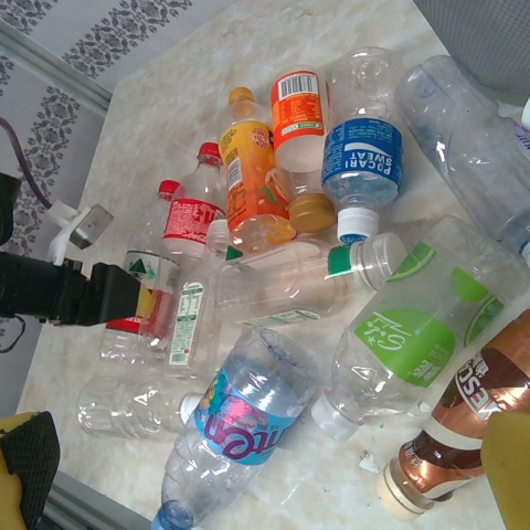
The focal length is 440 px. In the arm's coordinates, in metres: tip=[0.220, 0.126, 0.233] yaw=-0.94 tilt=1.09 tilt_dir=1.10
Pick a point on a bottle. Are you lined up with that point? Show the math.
Bottle: pixel (518, 198)
Spot straight below the gripper: (525, 461)
Offset right in the image ≈ 0.041 m
Offset up in the image ≈ 0.135 m
Image right, in the arm's axes = (cos(yaw), sin(yaw)) = (cos(-0.94), sin(-0.94)) = (0.590, -0.808)
Image up, in the arm's axes = (-sin(yaw), cos(yaw)) = (0.808, 0.590)
Move = offset right × image right + offset up × image up = 0.041 × (0.590, -0.808) + 0.135 × (0.808, 0.590) = (0.133, 0.047) m
New position = tip + move = (0.220, 0.126) + (0.133, 0.047) = (0.353, 0.173) m
Length of the move = √(0.133² + 0.047²) = 0.141 m
Lined up (within 0.02 m)? 0.141 ≥ 0.02, so no
